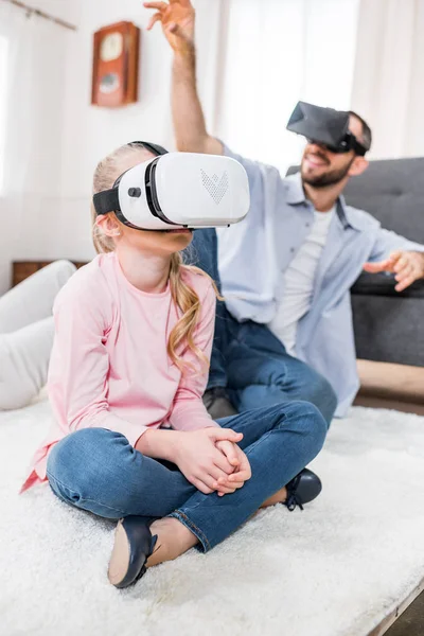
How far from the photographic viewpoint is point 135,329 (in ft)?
2.76

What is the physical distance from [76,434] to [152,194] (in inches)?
11.3

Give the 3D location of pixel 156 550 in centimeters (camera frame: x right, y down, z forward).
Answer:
(-6, 24, 67)

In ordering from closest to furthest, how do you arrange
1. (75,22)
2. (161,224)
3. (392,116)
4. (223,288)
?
(161,224) < (223,288) < (392,116) < (75,22)

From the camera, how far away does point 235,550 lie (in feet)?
2.41

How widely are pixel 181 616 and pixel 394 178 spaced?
1.72m

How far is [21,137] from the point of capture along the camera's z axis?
10.1ft

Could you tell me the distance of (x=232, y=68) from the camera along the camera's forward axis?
113 inches

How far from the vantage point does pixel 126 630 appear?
1.81 ft

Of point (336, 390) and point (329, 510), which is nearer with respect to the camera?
point (329, 510)

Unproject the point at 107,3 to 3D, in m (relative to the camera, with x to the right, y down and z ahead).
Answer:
(-0.51, -1.54, 3.12)

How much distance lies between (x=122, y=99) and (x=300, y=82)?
2.85 feet

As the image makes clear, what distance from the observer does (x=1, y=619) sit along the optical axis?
562 millimetres

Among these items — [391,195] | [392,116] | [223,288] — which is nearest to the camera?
[223,288]

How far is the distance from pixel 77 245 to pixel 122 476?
2685 millimetres

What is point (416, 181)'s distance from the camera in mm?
1975

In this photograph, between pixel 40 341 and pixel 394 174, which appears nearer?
pixel 40 341

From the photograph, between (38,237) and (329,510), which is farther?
(38,237)

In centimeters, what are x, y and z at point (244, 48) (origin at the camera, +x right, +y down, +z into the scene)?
(14, -120, 284)

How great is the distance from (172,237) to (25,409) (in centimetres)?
78

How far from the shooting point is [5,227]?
122 inches

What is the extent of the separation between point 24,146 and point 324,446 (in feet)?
8.03

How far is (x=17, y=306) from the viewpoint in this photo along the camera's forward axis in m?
1.71
